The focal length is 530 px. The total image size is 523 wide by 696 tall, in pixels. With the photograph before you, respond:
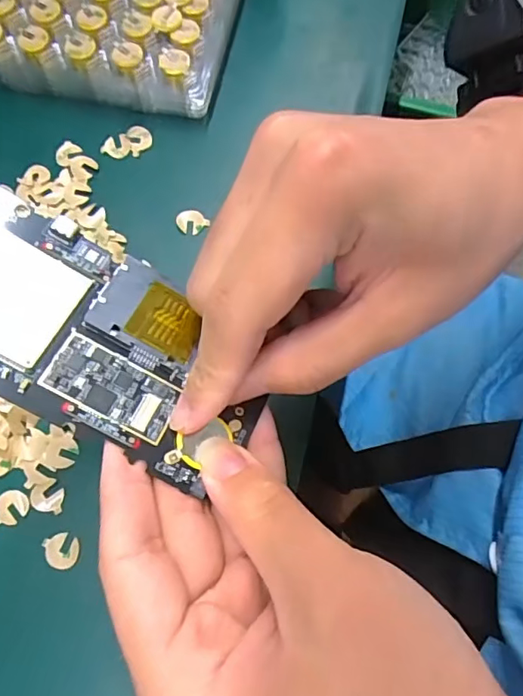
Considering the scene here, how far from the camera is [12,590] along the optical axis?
0.858 feet

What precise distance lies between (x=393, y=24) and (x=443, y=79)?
0.294m

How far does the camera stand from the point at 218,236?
16.8cm

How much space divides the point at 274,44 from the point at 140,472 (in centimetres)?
33.2

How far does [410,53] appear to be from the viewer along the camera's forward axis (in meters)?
0.661

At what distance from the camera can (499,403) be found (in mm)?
382

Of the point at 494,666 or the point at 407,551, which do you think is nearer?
the point at 494,666

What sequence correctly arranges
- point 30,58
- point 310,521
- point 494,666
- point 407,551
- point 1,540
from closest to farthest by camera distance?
point 310,521 < point 1,540 < point 494,666 < point 30,58 < point 407,551

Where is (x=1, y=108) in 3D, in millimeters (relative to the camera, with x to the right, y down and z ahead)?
(-176, -161, 366)

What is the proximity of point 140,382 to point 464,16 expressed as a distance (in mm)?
190

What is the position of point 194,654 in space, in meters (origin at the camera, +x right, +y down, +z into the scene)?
(-0.018, 0.084, 0.140)

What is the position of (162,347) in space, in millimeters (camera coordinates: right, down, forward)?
(-35, 0, 189)

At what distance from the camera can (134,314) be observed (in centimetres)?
18.8

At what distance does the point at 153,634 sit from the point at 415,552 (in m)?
0.331

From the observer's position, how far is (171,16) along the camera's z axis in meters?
0.351

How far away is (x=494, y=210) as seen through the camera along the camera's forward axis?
0.541 ft

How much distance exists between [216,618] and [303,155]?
13.4cm

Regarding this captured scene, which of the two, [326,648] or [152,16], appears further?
[152,16]

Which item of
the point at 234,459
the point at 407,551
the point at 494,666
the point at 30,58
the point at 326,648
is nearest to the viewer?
the point at 326,648

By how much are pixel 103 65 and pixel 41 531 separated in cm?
28.7

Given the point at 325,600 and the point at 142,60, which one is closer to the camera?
the point at 325,600

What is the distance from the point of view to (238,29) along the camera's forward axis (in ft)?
1.229

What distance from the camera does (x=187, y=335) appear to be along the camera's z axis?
0.193 metres
